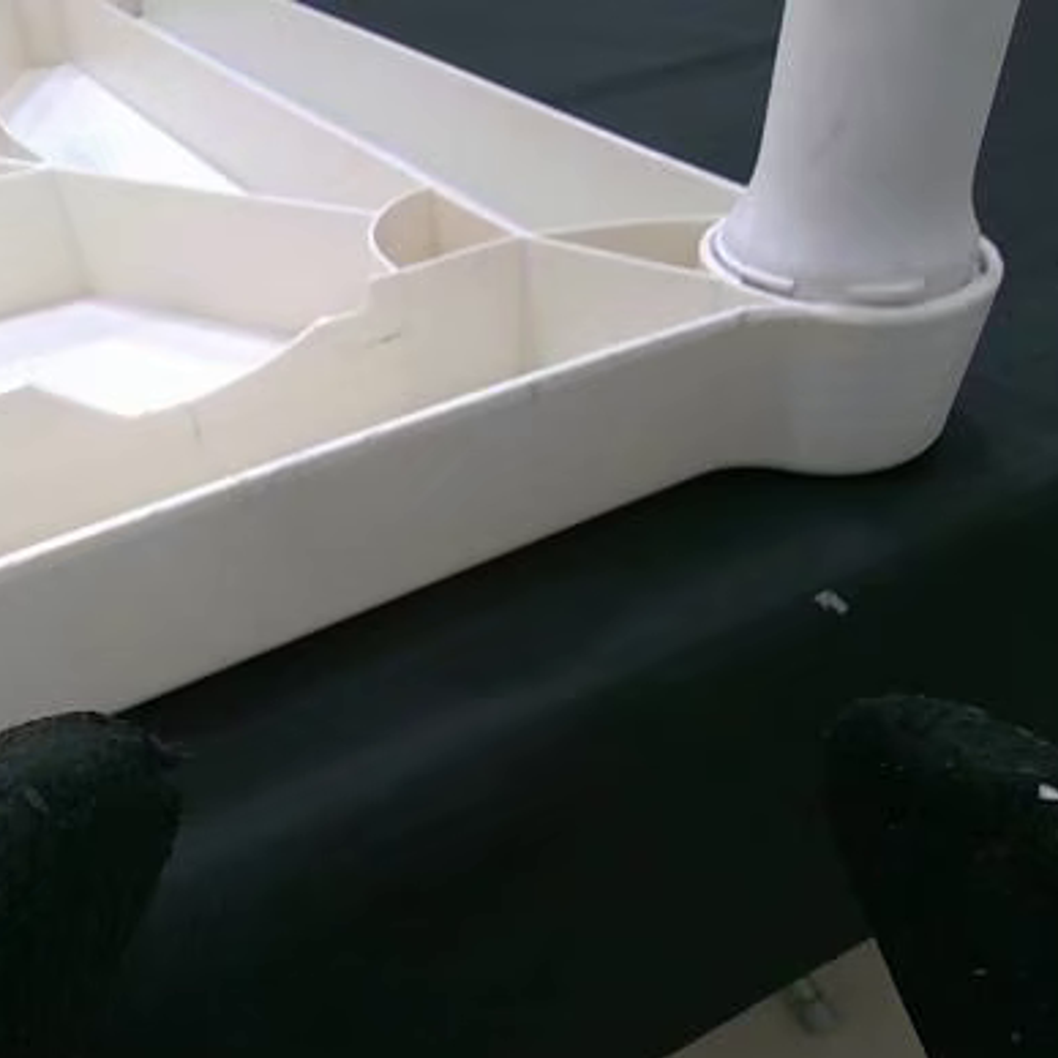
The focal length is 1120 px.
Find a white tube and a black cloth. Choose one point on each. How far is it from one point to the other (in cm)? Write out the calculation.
White tube: pixel (852, 216), depth ≈ 19.8 cm
Black cloth: pixel (505, 843), depth ≈ 18.8 cm
Difference in the image plane ≈ 12.7 cm
Depth difference = 19.8 - 18.8 = 1.0 cm
Total distance = √(difference in the image plane² + depth difference²) = √(12.7² + 1.0²) = 12.7 cm
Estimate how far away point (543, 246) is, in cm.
22.6
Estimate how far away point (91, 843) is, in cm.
8.2
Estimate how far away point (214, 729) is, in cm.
18.4
